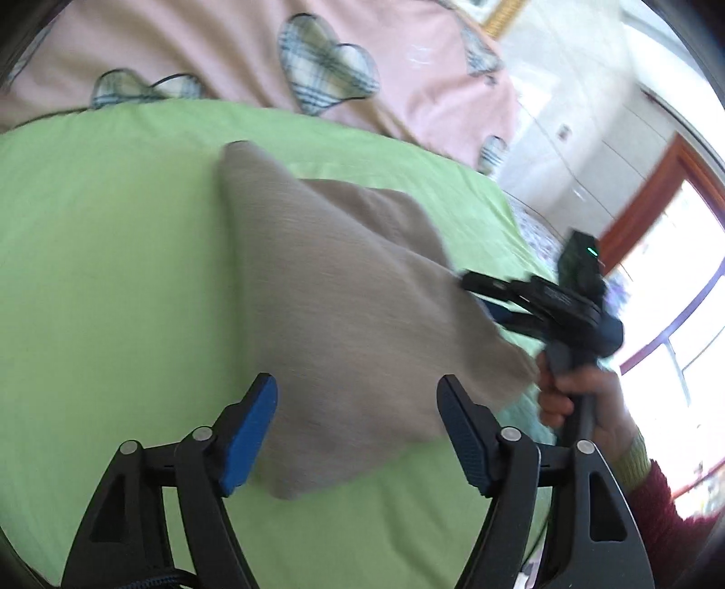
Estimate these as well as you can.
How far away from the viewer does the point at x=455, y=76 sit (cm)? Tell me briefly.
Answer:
The distance from the camera to the point at x=455, y=76 is 44.0 centimetres.
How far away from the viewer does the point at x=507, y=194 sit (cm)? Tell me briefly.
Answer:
The distance from the camera to the point at x=507, y=194 is 120.5 centimetres.
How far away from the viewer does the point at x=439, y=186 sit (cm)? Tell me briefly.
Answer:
The distance from the camera to the point at x=439, y=186 is 52.4 centimetres.
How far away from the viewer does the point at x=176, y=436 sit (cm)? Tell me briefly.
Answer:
The distance from the camera to the point at x=176, y=436 is 13.1 centimetres.
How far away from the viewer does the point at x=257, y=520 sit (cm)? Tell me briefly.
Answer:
The distance from the camera to the point at x=257, y=520 is 12.5 centimetres.
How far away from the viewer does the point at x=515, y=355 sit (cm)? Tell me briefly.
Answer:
The distance from the camera to the point at x=515, y=355 is 19.8 centimetres.
